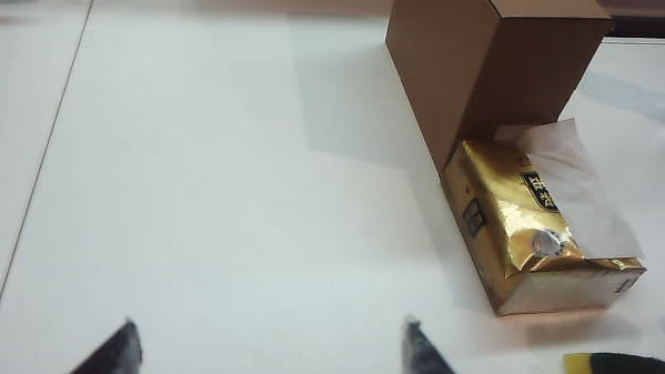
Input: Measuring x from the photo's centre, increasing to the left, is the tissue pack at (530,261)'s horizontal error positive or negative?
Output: Negative
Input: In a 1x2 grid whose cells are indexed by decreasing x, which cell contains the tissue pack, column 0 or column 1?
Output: Column 0
